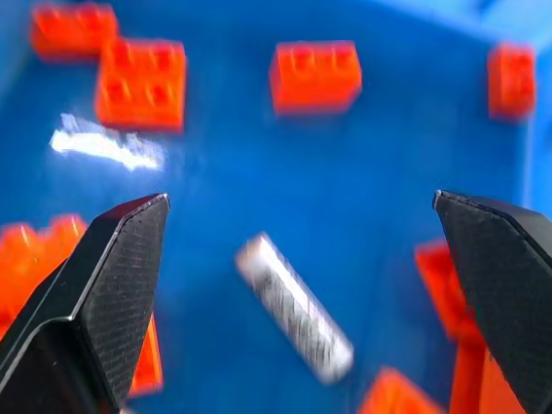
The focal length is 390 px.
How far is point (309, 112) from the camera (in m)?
0.17
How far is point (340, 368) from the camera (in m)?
0.14
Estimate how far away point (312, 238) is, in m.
0.15
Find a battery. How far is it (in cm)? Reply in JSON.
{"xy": [295, 307], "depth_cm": 14.0}
